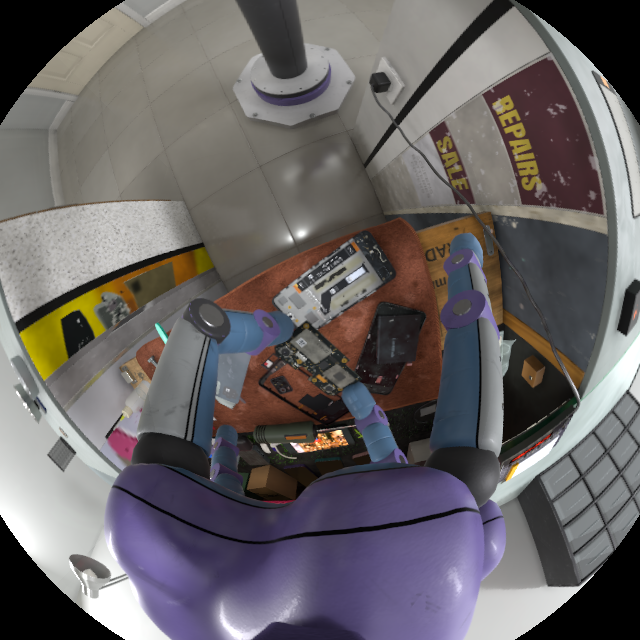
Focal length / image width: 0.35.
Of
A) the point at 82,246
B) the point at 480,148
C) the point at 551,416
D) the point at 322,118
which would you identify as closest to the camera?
the point at 551,416

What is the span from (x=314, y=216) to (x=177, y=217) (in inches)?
23.96

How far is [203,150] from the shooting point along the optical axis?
29.17 inches

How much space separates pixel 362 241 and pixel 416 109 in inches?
11.97

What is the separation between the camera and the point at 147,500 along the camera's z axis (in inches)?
0.93

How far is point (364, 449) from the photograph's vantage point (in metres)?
0.449

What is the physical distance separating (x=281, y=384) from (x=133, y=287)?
0.546 metres

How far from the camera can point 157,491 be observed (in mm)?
27

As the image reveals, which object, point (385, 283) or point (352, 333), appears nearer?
point (385, 283)

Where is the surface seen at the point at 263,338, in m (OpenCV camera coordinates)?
(-0.031, 0.010, 0.120)

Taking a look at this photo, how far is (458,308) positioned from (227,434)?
8.22 inches

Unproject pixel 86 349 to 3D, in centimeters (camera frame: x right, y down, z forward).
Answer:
(-52.9, 6.7, 31.1)

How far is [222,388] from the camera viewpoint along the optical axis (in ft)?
1.221

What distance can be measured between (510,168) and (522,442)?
0.309 m

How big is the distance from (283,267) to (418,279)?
18.1cm

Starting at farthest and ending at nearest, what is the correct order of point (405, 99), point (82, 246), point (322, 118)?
point (322, 118), point (82, 246), point (405, 99)

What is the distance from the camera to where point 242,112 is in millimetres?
665

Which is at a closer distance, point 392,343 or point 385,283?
point 385,283

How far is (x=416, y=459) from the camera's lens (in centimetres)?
39.3

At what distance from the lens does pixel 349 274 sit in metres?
0.279

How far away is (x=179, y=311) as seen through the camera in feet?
2.233

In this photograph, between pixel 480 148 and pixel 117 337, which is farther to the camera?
pixel 117 337

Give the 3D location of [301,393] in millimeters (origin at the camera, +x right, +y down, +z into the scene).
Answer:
(-32, 126, 371)
